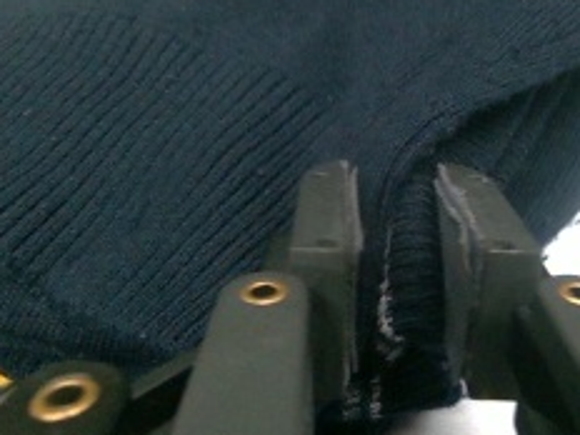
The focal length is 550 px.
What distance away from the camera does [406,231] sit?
0.09 metres

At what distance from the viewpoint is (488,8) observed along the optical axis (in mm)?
126

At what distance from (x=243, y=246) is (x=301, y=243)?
32 millimetres

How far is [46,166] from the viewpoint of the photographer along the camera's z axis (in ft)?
0.37

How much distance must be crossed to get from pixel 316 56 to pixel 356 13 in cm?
2.1

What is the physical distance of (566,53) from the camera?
108 mm

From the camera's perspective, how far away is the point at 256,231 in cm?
10.8

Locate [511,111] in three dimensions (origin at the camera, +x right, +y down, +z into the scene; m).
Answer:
(0.046, -0.022, 0.108)

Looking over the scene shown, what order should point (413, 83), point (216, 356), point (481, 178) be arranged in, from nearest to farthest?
point (216, 356), point (481, 178), point (413, 83)

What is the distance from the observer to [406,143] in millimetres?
100

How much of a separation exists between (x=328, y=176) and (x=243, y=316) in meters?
0.04

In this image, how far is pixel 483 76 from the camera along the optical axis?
0.11 m

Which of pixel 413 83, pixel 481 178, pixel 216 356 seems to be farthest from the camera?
pixel 413 83

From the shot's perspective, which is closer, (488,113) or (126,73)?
(488,113)

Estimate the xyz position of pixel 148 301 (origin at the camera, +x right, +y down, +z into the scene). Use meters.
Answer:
(-0.025, 0.015, 0.102)

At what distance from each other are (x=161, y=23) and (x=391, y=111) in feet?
0.21

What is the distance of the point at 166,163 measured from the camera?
116 mm

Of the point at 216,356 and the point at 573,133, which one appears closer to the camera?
the point at 216,356

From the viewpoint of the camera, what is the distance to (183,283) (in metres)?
0.10

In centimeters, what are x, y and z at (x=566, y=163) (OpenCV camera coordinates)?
(6.5, -1.3, 12.2)

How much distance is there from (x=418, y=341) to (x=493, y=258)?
0.03m

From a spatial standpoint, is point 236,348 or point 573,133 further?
point 573,133

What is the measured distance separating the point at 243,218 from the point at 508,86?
0.06 meters
